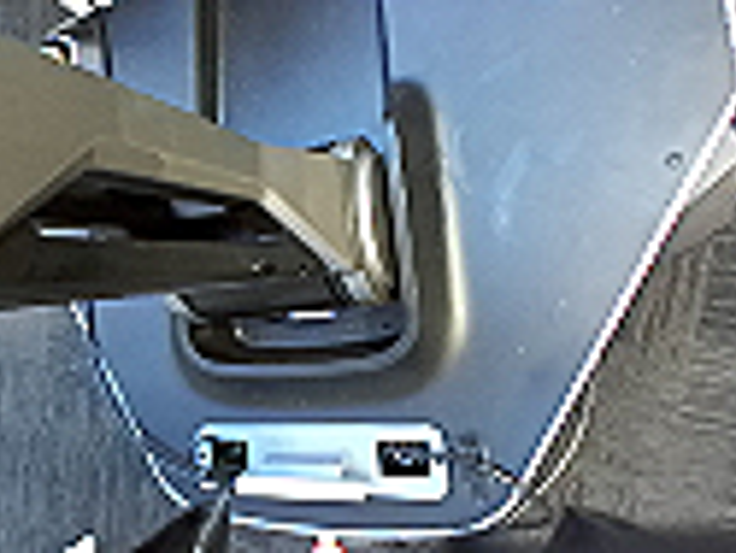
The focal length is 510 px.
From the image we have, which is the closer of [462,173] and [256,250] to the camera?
[256,250]

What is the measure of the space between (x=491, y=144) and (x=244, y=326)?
27.6 cm

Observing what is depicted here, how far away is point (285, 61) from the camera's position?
522 millimetres

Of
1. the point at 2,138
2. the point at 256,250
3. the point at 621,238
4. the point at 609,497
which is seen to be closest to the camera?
the point at 2,138

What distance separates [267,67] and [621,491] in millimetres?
601

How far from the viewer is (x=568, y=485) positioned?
0.624m

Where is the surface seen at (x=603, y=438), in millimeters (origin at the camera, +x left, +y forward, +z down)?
(-263, 615, 183)

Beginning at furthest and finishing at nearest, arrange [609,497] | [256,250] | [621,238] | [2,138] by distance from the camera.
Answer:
[609,497], [621,238], [256,250], [2,138]

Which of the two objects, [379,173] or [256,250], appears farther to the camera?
[379,173]

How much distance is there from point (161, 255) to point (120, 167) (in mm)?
43

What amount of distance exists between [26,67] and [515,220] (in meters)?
0.346

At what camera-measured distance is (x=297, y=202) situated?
0.304 m

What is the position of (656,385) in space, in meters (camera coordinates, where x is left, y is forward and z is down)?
(-0.312, 0.602, 0.119)

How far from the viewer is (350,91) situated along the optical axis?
0.494 m

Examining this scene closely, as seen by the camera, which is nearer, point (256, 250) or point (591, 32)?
point (256, 250)

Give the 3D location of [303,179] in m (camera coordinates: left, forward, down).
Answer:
(0.040, 0.313, -0.059)

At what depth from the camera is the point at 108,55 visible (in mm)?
552

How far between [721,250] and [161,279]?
59.4 cm

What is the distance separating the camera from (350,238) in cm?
35.8

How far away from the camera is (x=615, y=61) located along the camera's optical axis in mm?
403

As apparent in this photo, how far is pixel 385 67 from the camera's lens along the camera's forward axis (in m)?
0.469

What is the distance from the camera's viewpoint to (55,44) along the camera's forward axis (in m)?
0.548

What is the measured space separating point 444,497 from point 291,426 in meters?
0.138
